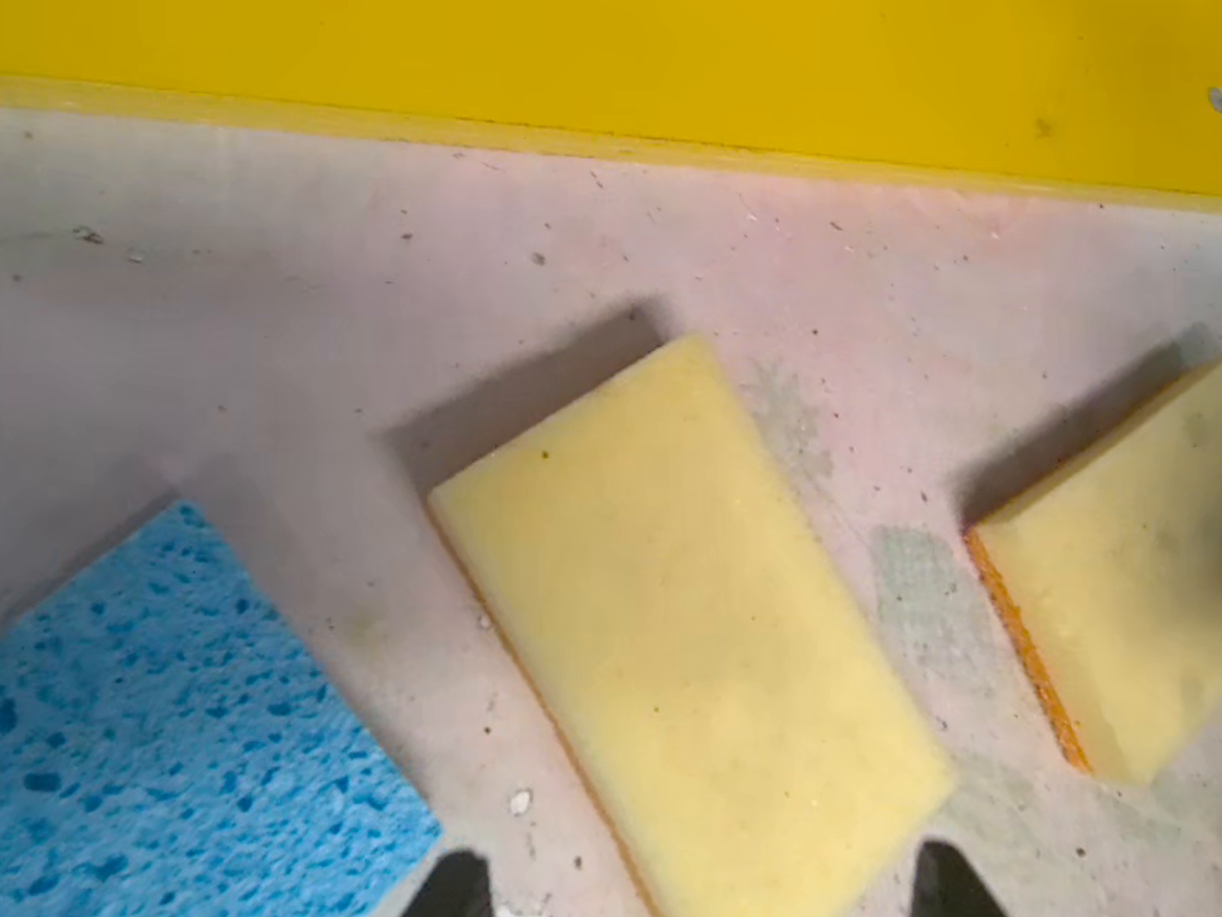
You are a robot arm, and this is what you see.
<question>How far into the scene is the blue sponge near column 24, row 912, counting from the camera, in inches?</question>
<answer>It's roughly 6.0 inches from the lens.</answer>
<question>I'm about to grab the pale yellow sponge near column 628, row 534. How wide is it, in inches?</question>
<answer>Around 2.7 inches across.</answer>
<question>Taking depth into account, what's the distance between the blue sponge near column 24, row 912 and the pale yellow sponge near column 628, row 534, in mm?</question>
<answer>115 millimeters</answer>
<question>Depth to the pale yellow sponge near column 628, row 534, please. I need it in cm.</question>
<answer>Somewhere near 20.2 centimeters.</answer>
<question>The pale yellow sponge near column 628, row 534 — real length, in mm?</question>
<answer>close to 114 millimeters</answer>
